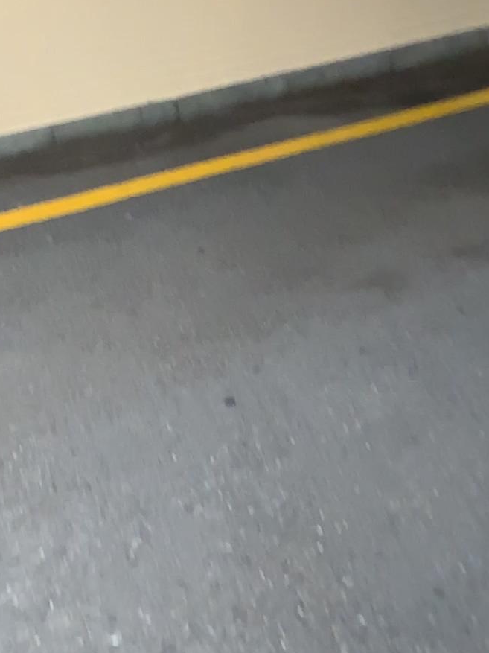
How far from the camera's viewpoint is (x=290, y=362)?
2.98m

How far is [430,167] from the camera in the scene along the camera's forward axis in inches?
177

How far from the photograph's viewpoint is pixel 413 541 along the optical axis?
2.26 meters

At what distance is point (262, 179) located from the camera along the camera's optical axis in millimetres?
4467

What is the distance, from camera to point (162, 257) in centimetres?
372

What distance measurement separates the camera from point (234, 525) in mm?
2331

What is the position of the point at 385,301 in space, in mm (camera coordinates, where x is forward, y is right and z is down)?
(3321, 388, -70)

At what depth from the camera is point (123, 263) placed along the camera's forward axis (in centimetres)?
368

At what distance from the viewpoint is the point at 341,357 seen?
3.00 m

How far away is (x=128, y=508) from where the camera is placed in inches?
94.3
